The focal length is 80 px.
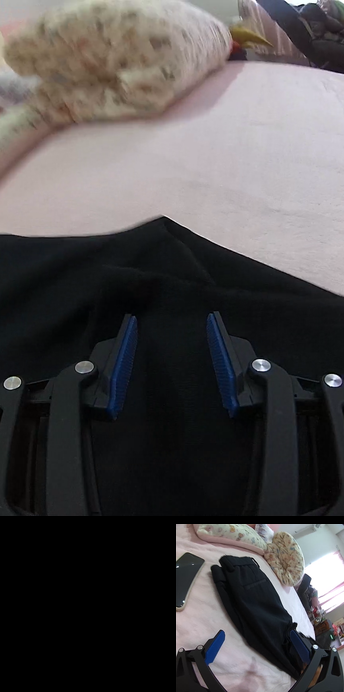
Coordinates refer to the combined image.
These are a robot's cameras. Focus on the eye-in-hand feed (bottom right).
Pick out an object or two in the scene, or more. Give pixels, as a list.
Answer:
- phone [179,581]
- pink bedsheet [187,627]

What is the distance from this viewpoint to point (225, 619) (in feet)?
0.450

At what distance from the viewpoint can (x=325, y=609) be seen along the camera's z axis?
2.111 m

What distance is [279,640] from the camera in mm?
223

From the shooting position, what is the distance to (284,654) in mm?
218

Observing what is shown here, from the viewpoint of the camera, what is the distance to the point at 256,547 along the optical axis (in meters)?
0.406

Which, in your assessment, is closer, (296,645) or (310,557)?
(296,645)

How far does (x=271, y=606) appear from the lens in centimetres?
23.7

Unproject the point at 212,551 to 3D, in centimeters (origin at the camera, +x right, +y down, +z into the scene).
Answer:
(-14.6, -17.8, 16.7)

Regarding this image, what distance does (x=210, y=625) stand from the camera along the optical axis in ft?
0.360

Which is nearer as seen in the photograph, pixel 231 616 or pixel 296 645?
pixel 296 645

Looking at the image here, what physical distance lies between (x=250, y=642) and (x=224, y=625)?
0.200 ft

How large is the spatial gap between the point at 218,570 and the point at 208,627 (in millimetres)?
116

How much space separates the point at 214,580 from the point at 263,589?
137 mm

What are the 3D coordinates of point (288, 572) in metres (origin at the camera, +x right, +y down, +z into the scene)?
(0.240, -0.292, 0.580)

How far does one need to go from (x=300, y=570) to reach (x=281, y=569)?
0.164 m

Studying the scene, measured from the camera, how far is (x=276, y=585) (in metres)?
0.504

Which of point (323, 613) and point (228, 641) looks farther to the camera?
point (323, 613)
